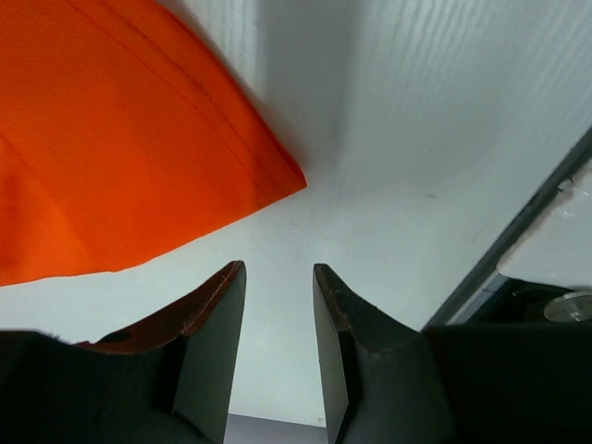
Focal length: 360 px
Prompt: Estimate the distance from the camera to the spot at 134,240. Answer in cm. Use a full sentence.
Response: Along the camera's viewing axis, the spot at 134,240 is 19.6 cm out.

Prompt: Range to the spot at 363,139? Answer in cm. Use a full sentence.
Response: Seen from the camera, the spot at 363,139 lies at a depth of 14.6 cm.

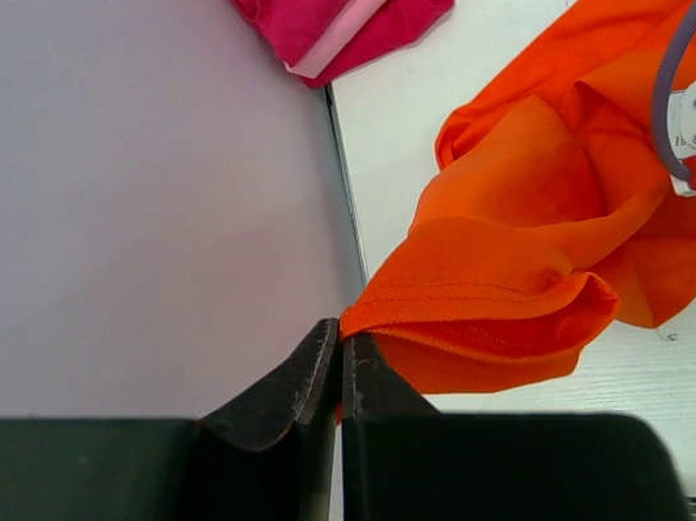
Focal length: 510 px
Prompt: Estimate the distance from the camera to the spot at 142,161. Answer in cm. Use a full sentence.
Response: Along the camera's viewing axis, the spot at 142,161 is 39.3 cm out.

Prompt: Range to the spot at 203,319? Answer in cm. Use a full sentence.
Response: Seen from the camera, the spot at 203,319 lies at a depth of 41.2 cm.

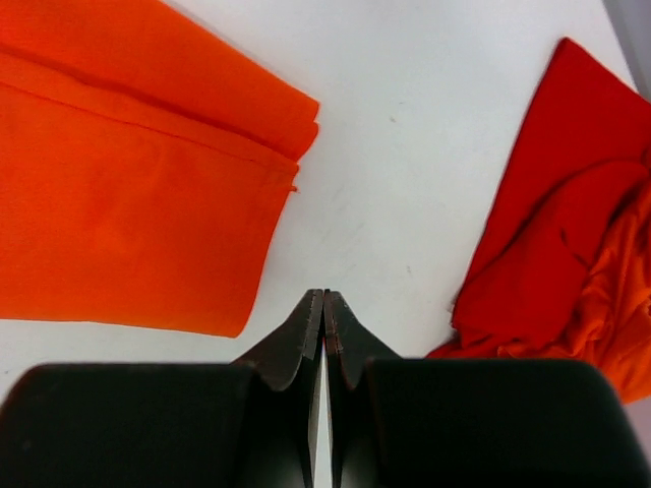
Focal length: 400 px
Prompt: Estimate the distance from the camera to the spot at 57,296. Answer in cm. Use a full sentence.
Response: Along the camera's viewing axis, the spot at 57,296 is 21.1 cm out.

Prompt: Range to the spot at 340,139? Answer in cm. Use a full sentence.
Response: Seen from the camera, the spot at 340,139 lies at a depth of 24.6 cm.

